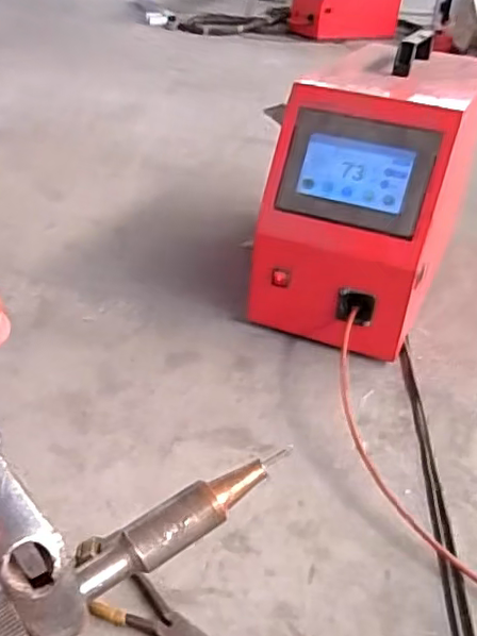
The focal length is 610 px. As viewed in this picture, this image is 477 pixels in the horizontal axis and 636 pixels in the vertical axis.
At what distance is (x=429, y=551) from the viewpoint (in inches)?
25.94

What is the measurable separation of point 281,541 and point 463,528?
0.717 ft

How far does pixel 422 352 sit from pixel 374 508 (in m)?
0.339

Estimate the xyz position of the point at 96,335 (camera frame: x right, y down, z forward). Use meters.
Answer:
(-0.226, 0.033, 0.994)

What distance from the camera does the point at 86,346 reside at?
0.966 m

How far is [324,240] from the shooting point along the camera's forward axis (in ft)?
2.961

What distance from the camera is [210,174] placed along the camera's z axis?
158.3 centimetres

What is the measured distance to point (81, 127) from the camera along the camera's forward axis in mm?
1909

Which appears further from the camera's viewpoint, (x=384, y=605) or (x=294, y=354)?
(x=294, y=354)

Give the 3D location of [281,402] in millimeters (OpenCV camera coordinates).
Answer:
(62, 122, 849)

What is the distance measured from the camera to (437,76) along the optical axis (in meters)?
1.057

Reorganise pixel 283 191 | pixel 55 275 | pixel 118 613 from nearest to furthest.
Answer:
1. pixel 118 613
2. pixel 283 191
3. pixel 55 275

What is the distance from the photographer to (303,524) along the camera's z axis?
26.64 inches

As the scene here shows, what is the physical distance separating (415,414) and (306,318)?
220 mm

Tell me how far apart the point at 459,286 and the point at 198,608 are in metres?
0.809

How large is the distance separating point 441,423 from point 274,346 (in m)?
0.278

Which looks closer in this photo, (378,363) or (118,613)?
(118,613)

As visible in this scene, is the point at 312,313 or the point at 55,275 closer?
the point at 312,313

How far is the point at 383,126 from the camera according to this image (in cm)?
88.0

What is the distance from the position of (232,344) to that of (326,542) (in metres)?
0.389

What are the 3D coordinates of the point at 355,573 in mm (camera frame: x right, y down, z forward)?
(126, 277, 635)

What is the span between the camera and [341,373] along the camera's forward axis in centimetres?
89.7

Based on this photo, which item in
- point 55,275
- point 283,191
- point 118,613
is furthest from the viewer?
point 55,275
